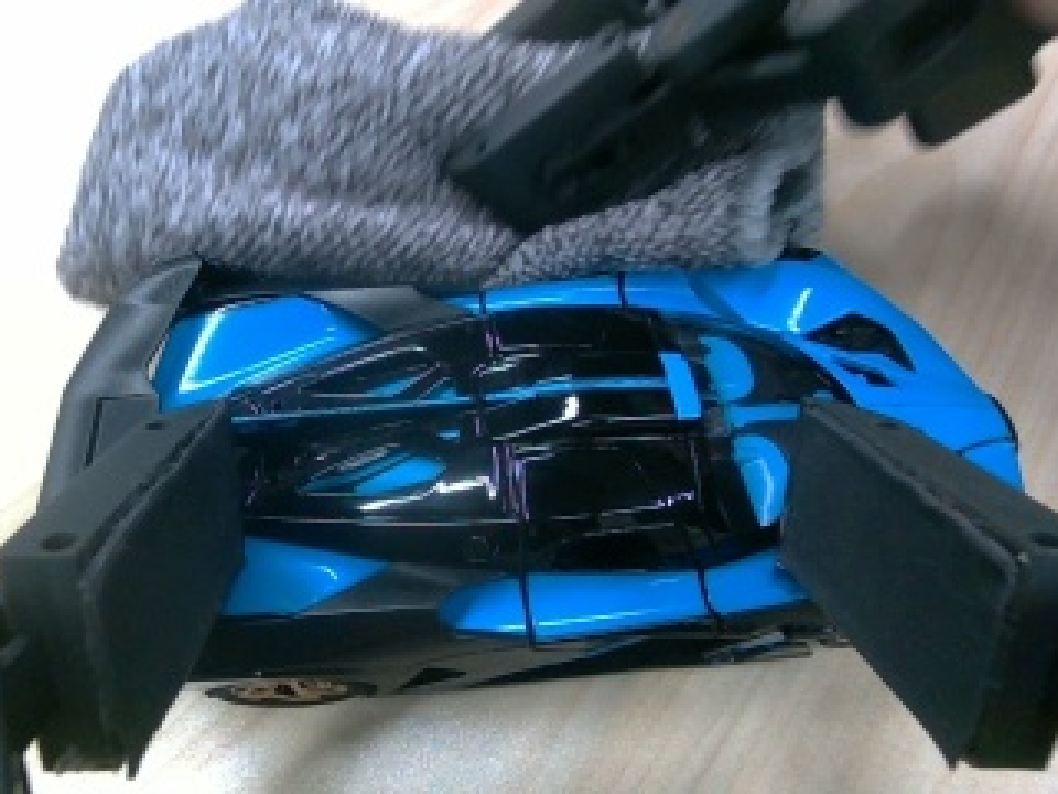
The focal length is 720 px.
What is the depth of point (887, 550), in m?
0.073
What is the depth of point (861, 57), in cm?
8.9
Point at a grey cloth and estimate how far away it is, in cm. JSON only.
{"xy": [285, 120], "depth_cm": 12.6}
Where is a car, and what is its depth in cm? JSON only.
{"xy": [517, 444], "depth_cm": 9.8}
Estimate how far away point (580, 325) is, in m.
0.119
